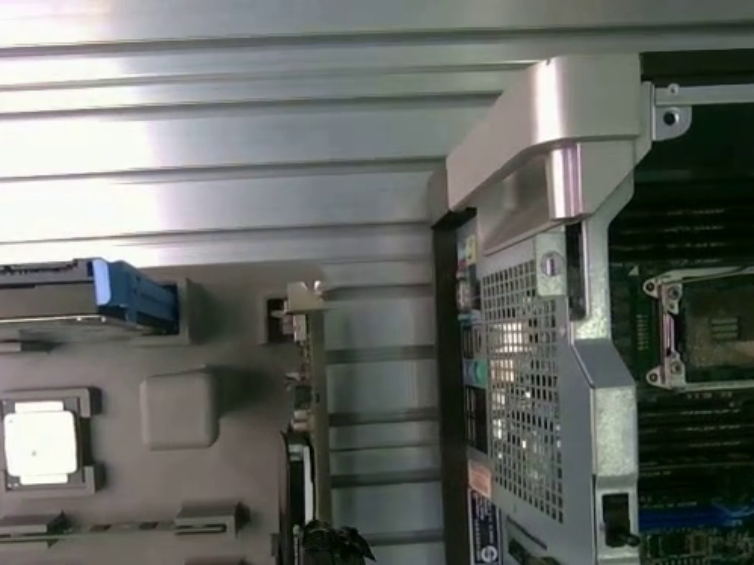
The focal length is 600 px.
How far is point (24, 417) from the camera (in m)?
0.352
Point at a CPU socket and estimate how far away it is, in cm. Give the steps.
Position in the image: (723, 316)
Edges: (714, 268), (719, 388)
Apparent size = √((719 − 714)² + (388 − 268)²) = 120 px
True size ≈ 7.5 cm
Depth = focal length × true size / apparent size = 600 × 7.5 / 120 = 37.5 cm
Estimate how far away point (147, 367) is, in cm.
36.8
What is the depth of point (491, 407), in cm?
31.8
